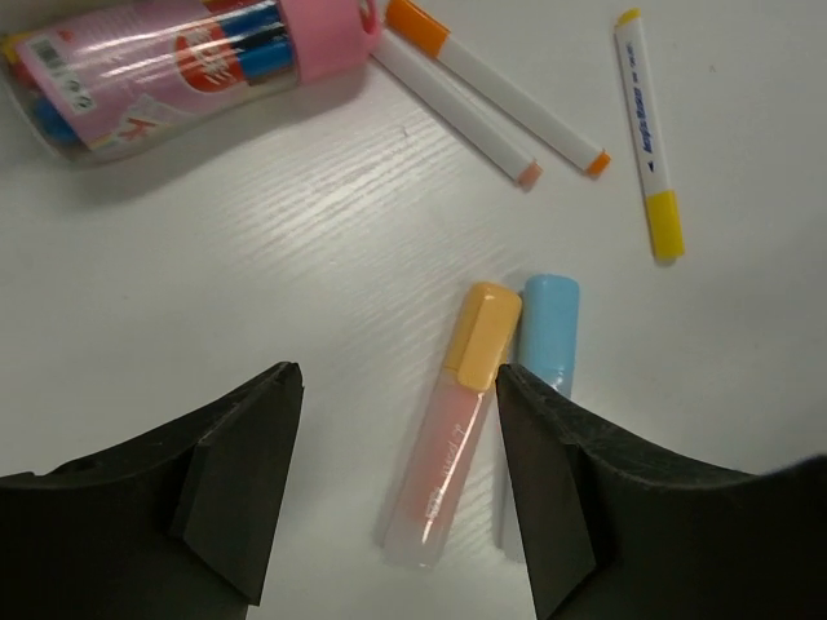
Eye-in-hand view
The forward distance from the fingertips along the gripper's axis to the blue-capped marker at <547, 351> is 39 mm.
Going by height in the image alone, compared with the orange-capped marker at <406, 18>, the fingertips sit lower.
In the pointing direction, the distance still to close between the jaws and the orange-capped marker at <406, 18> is 162 mm.
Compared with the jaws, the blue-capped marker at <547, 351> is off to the right.
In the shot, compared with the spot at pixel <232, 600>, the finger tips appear higher.
